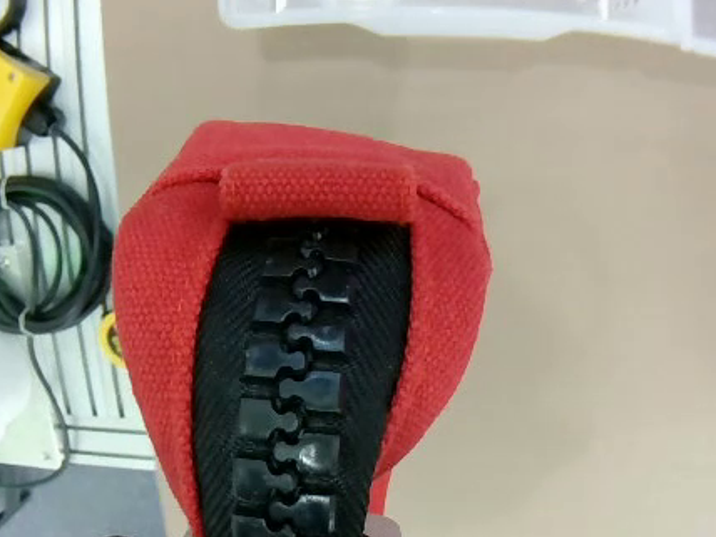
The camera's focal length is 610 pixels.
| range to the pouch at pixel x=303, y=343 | 7.2 cm |
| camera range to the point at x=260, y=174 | 8.2 cm |
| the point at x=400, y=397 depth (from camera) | 7.8 cm |
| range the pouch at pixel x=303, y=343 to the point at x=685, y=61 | 34.1 cm |
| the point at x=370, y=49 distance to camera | 32.2 cm |
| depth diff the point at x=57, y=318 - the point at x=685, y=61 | 16.6 cm |
